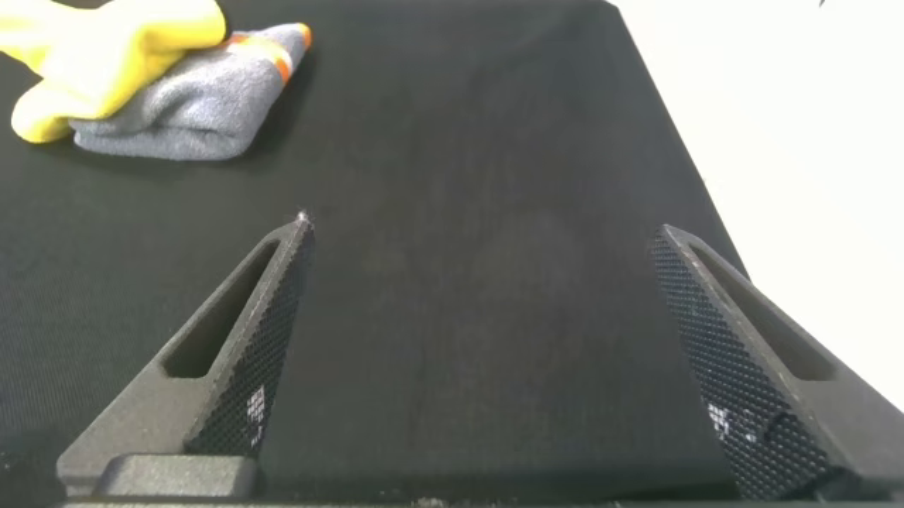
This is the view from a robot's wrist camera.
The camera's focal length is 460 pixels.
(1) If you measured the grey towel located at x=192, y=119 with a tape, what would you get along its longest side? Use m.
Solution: 0.203 m
